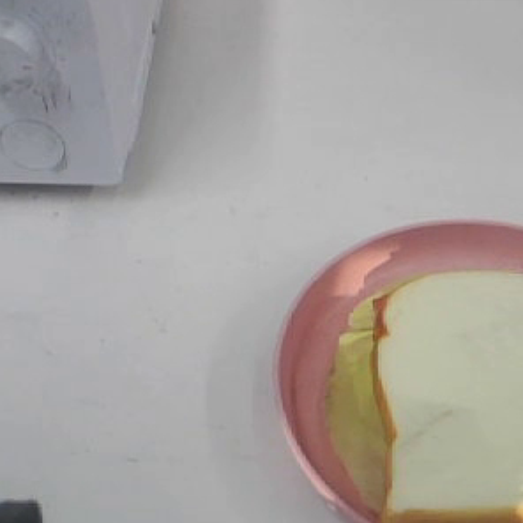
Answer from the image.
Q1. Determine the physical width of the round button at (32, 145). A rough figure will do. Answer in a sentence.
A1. Measured across, the round button at (32, 145) comes to 0.04 metres.

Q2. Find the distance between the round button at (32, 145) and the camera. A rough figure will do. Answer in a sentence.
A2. The depth of the round button at (32, 145) is 0.50 metres.

